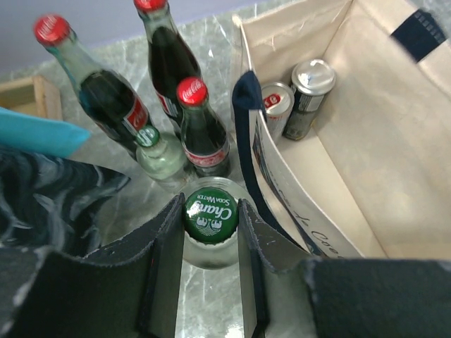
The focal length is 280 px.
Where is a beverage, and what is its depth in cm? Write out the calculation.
Pixel: (173, 63)
Opposite edges: (149, 71), (193, 56)
Apparent size = sqrt((193 - 149)^2 + (71 - 56)^2) = 46 px
True size ≈ 5.1 cm
Distance = focal length * true size / apparent size = 280 * 5.1 / 46 = 31.0 cm
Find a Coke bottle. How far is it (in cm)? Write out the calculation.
Pixel: (107, 98)
Opposite edges: (77, 97), (108, 68)
Apparent size = sqrt((108 - 77)^2 + (97 - 68)^2) = 42 px
True size ≈ 4.4 cm
Distance = focal length * true size / apparent size = 280 * 4.4 / 42 = 29.3 cm
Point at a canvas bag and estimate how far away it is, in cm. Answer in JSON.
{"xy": [357, 189], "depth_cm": 43.2}
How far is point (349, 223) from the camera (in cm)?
44.1
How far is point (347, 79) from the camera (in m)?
0.351
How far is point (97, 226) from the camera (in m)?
0.357
